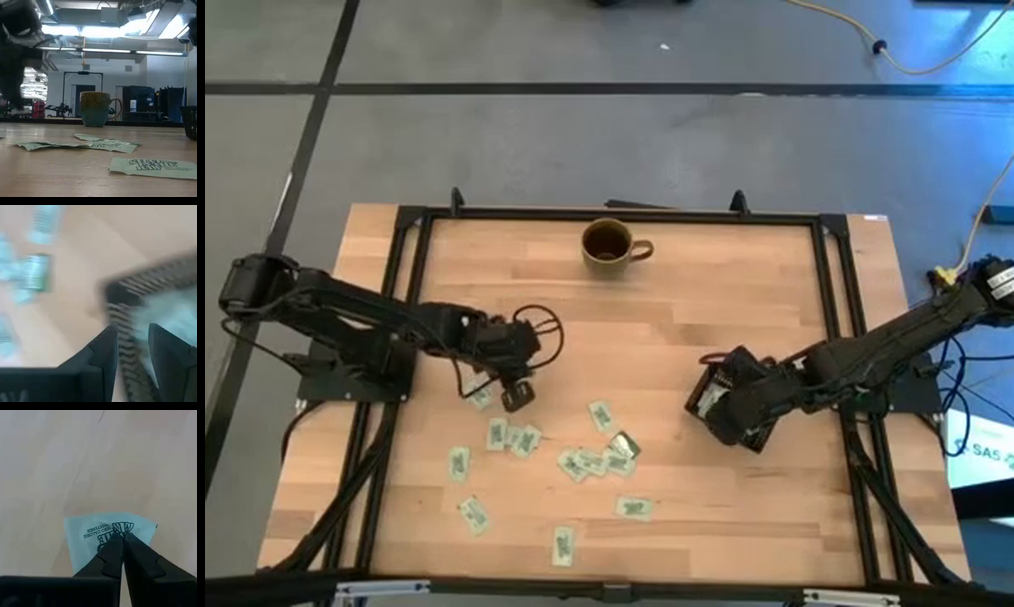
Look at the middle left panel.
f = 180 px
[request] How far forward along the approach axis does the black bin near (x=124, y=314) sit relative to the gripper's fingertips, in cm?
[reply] 6.6 cm forward.
